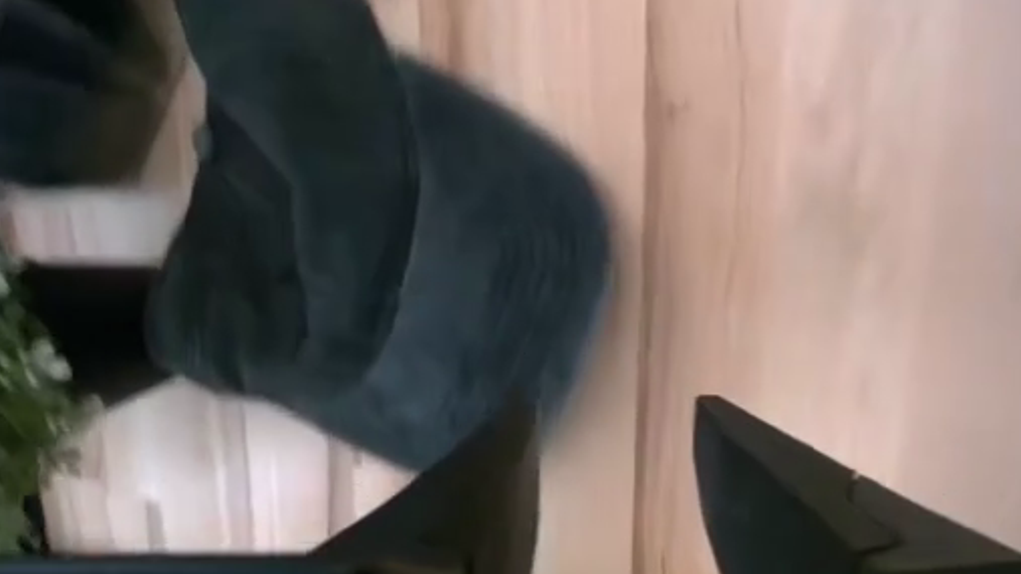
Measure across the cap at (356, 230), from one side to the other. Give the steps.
True span ~ 15.1 cm
Edge pixels: (284, 408), (424, 65)
Apparent span = sqrt((424 - 284)**2 + (408 - 65)**2) = 370 px
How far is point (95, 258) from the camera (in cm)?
35.7
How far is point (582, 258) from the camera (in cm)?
23.7
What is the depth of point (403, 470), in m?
0.284
